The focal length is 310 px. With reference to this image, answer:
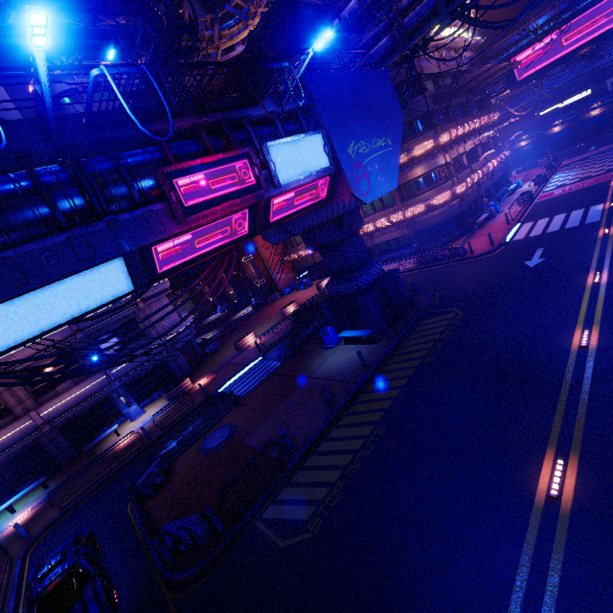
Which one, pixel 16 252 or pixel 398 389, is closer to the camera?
pixel 16 252

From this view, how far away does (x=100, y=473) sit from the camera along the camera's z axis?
742 inches

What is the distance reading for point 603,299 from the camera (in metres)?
12.6

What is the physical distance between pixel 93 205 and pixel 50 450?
23287 millimetres

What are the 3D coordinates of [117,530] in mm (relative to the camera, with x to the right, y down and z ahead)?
(-8303, 9817, 13453)

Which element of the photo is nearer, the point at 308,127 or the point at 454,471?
the point at 454,471

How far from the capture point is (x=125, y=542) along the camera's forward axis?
40.9 feet

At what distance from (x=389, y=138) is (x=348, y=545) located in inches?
719

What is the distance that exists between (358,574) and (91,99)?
13.0 m

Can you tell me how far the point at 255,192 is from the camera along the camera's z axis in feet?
36.0

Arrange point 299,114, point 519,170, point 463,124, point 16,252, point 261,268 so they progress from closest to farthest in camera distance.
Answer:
1. point 16,252
2. point 299,114
3. point 463,124
4. point 261,268
5. point 519,170

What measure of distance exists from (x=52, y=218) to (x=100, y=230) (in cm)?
107

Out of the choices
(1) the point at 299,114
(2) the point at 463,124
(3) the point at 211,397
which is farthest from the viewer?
(2) the point at 463,124

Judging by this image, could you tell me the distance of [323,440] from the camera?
12664mm

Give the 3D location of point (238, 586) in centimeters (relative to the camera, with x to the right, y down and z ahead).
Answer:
(-191, 794, 869)

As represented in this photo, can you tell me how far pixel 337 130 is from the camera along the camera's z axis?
1421cm

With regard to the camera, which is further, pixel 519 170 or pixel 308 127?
pixel 519 170

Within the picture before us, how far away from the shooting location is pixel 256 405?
1764 cm

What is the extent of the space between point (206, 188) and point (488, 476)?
11.8 metres

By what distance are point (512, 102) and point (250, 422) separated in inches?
2823

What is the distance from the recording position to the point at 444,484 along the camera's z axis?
8664 mm

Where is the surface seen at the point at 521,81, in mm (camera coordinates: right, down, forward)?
(26616, -27801, 37938)

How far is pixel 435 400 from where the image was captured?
11781 mm
